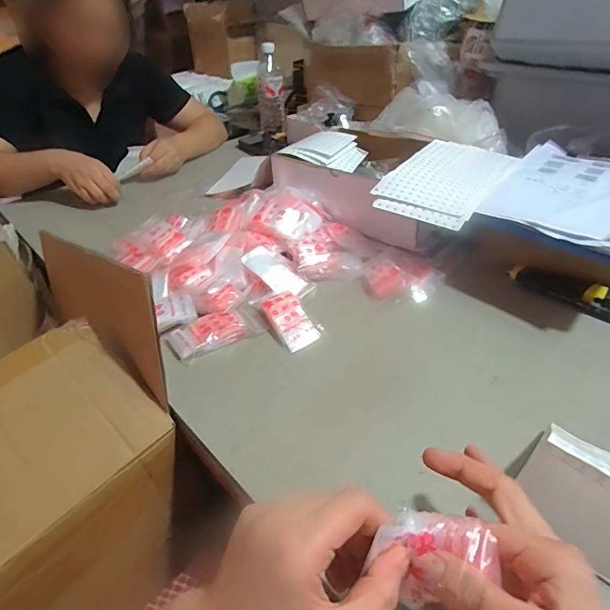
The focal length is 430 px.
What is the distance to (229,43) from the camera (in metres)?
1.412

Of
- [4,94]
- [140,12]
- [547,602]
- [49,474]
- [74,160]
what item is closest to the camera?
[547,602]

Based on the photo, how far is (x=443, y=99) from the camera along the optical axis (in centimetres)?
73.4

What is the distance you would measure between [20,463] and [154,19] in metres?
2.521

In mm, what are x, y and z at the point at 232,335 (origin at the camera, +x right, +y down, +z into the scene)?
(-90, 37, 524)

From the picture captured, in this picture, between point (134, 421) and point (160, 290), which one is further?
point (160, 290)

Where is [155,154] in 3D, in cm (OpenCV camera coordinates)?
(-31.4, -31.7, 89.6)

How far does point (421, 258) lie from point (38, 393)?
0.521m

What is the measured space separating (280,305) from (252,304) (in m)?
0.042

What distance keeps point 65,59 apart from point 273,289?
754 millimetres

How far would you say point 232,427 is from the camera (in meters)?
0.430

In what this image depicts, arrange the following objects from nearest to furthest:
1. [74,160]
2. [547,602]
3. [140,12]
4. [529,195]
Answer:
[547,602] < [529,195] < [74,160] < [140,12]

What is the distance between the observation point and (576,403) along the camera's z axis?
17.49 inches

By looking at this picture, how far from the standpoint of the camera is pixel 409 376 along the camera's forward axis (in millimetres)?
478

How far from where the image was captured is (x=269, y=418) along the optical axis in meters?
0.443

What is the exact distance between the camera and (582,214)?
1.725ft

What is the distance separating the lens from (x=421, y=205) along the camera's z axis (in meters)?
0.574

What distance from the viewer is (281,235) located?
0.642 m

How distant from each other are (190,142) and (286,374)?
2.268 feet

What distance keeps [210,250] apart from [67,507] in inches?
13.66

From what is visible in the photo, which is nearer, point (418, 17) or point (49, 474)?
point (49, 474)

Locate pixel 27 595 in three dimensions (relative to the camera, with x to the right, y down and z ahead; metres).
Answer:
(-0.245, 0.256, 0.376)

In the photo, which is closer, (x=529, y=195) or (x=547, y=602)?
(x=547, y=602)
